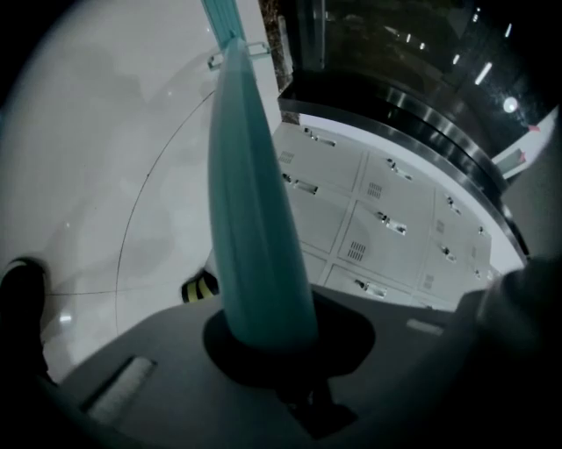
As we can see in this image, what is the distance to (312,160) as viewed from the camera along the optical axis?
57.0 cm

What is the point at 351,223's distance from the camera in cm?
49.9

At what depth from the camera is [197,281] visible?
48.8 centimetres

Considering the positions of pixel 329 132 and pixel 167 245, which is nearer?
pixel 167 245

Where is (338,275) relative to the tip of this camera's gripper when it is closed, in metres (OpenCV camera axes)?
(0.210, 0.151, 0.359)

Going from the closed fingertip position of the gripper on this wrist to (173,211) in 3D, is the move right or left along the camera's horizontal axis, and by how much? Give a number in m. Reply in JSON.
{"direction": "left", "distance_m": 0.322}

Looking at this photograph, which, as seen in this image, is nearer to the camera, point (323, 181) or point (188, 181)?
point (188, 181)

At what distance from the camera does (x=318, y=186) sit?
0.544 meters

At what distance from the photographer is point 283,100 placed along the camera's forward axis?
0.499 metres

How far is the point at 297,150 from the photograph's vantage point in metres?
0.590

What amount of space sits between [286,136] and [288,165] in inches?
7.36

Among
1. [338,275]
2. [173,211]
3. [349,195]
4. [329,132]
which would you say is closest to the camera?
[173,211]

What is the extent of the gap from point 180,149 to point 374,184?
720mm

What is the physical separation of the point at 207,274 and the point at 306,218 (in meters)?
0.500

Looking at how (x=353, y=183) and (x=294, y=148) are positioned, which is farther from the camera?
(x=294, y=148)

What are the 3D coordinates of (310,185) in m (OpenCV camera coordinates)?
(0.122, -0.162, 0.549)

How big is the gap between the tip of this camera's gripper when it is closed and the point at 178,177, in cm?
38.5

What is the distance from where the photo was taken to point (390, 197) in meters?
0.494

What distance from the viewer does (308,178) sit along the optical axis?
1.824ft

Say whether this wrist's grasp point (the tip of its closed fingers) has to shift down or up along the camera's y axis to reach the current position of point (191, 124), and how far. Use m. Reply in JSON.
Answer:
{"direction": "up", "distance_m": 0.308}

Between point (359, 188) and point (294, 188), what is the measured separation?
285mm

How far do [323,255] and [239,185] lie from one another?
0.483 m

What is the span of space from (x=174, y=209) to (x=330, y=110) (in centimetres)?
71.2

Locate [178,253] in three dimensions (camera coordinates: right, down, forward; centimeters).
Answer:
(-36.0, 10.8, 38.8)

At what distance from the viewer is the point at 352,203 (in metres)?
0.512

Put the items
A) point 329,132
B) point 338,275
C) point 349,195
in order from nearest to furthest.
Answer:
1. point 338,275
2. point 349,195
3. point 329,132

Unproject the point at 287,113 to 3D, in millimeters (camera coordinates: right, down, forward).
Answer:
(29, -570, 571)
